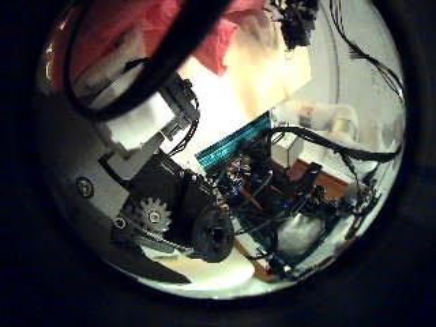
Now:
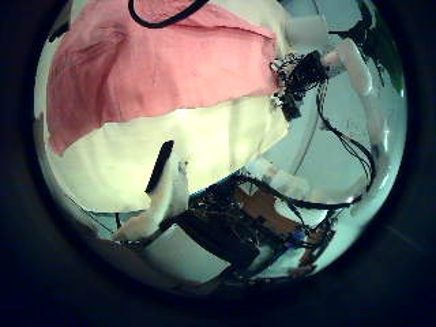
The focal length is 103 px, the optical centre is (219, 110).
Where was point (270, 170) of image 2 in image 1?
[306, 108]
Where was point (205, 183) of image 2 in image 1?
[226, 126]
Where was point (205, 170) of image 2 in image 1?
[221, 103]
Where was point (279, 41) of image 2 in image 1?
out of view
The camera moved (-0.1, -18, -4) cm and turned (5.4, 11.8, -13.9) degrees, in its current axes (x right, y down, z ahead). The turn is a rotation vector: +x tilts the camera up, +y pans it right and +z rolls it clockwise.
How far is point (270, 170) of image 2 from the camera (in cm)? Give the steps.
Match in image 1: (306, 108)
Lens distortion: too large to triangulate
Depth ≈ 37.6 cm
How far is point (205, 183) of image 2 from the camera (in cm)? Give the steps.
Match in image 1: (226, 126)
Lens distortion: too large to triangulate
Depth ≈ 29.4 cm
